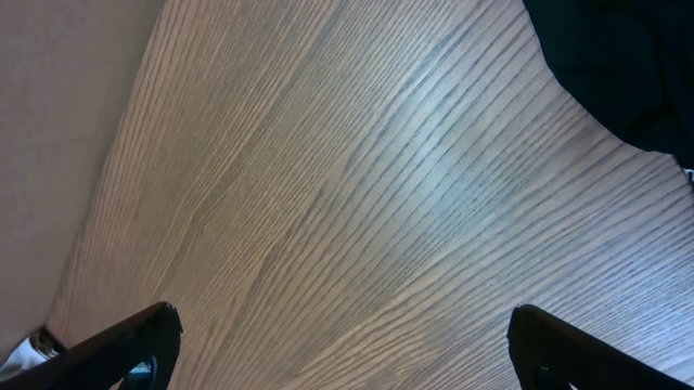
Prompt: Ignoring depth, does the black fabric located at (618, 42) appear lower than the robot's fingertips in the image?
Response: no

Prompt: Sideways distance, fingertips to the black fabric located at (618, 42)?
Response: right by 6.7in

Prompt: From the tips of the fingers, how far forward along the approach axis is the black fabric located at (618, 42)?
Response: 6.5in

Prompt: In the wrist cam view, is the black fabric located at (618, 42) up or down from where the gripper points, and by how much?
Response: up by 2.6in

